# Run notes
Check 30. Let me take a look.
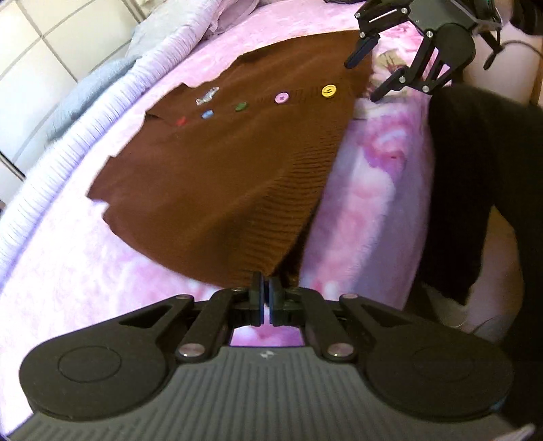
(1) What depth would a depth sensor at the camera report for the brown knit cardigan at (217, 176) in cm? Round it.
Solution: 27 cm
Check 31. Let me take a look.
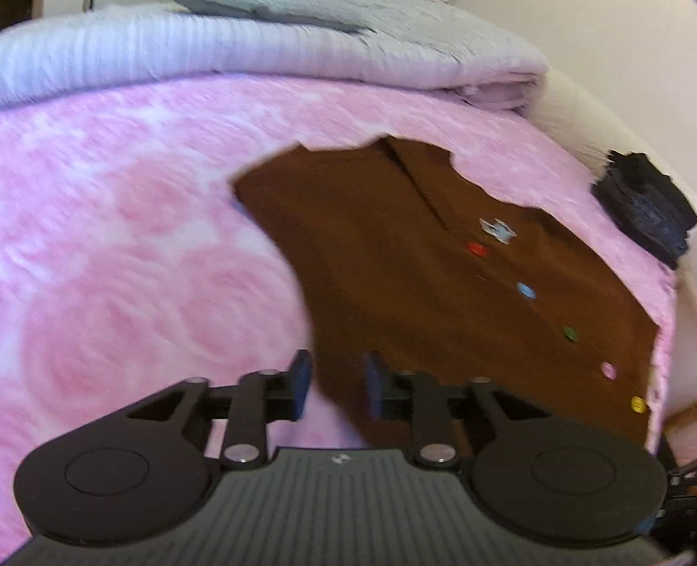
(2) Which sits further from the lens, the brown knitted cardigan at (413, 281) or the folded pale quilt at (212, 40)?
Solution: the folded pale quilt
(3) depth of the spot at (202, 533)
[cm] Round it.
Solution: 4 cm
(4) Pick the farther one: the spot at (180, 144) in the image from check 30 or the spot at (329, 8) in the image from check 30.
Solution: the spot at (329, 8) in the image from check 30
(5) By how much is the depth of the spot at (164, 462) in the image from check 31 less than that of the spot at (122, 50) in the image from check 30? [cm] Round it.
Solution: 144 cm
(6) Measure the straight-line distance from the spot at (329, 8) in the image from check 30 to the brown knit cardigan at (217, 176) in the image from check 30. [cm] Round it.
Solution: 75 cm
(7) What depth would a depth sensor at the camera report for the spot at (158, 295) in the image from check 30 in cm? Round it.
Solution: 22 cm
